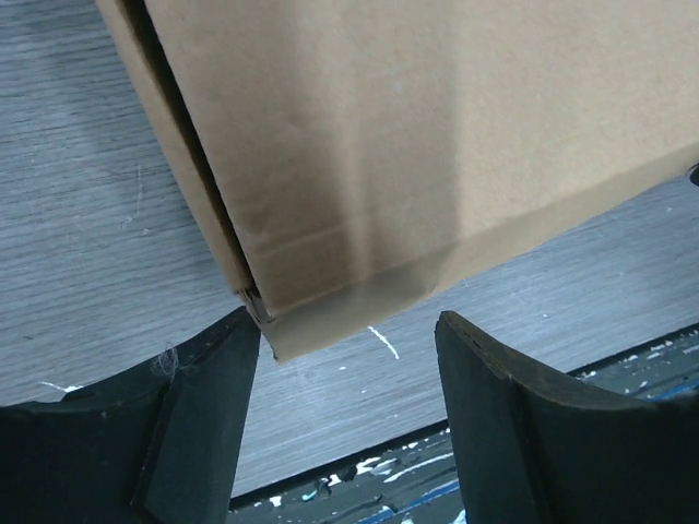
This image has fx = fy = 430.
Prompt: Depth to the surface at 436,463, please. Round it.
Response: 28 cm

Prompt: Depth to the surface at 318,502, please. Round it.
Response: 26 cm

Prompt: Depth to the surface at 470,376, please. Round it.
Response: 11 cm

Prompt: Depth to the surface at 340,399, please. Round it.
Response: 22 cm

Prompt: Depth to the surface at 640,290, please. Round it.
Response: 27 cm

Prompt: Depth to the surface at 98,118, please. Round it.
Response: 13 cm

